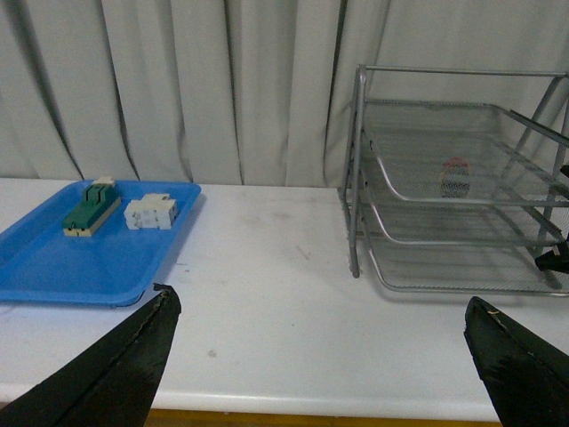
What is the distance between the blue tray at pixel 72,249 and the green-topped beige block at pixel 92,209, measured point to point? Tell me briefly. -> It comes to 8.0 cm.
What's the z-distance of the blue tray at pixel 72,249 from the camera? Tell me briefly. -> 54.8 cm from the camera.
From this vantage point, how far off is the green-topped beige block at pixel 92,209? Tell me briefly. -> 59.7 cm or so.
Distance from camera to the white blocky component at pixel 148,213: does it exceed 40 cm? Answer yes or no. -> yes
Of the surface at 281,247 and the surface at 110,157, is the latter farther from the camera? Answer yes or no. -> yes
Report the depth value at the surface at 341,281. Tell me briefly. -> I'd estimate 49.5 cm.
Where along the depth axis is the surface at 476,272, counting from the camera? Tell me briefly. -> About 51.5 cm from the camera.
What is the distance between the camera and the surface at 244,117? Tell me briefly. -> 65.2 cm.
